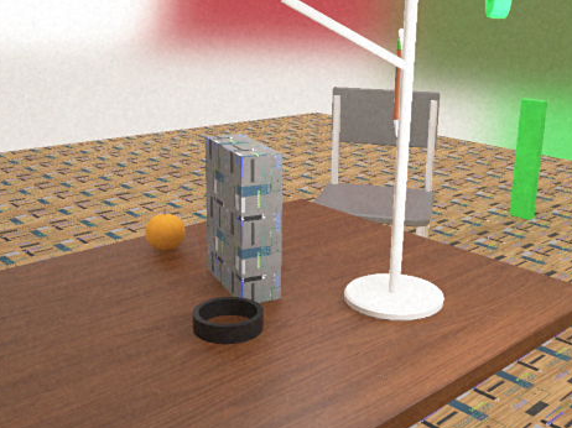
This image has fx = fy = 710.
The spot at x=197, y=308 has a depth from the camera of 94 centimetres.
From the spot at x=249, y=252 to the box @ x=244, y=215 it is 5 centimetres.
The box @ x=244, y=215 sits 97 centimetres from the camera.
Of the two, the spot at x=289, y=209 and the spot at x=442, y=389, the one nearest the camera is the spot at x=442, y=389.
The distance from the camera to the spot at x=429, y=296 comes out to 101 centimetres.
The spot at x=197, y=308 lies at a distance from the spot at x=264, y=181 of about 19 centimetres.
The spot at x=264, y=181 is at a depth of 97 centimetres.
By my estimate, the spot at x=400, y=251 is 100 centimetres from the camera.
